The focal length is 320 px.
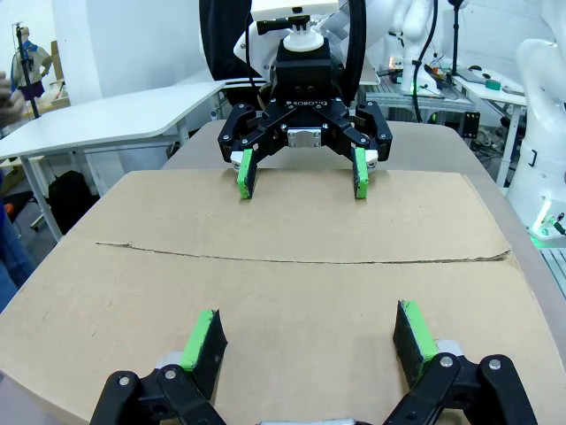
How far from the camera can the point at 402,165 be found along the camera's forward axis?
511mm

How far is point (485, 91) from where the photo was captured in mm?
1418

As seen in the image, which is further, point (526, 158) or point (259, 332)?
point (526, 158)

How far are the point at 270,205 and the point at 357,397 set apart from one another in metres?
0.161

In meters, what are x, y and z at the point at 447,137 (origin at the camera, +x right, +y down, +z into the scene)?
(0.352, -0.170, 0.614)

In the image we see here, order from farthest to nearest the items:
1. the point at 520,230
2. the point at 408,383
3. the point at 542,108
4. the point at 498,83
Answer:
the point at 498,83
the point at 542,108
the point at 520,230
the point at 408,383

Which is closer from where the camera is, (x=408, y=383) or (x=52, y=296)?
(x=408, y=383)

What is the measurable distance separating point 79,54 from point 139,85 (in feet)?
1.568

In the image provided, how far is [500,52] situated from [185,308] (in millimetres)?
3828

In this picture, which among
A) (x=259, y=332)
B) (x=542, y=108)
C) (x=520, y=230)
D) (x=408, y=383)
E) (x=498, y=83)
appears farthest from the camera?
(x=498, y=83)

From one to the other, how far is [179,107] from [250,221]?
33.01 inches

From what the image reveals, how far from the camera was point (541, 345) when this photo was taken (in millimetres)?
113

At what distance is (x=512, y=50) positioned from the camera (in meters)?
2.495

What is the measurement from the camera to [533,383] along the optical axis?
0.099 m

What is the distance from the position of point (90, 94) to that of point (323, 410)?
6.122 ft

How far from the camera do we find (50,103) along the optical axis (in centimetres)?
169.8

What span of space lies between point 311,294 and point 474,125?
1663 millimetres

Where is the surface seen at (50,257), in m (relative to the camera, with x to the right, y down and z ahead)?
(-0.178, 0.031, 0.199)

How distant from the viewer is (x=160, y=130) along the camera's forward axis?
0.790 meters

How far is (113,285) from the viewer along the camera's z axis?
175 mm

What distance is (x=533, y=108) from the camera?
460 millimetres

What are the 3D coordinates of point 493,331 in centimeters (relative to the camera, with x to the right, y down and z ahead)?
(10.5, 5.7, 13.0)

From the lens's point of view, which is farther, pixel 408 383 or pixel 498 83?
pixel 498 83
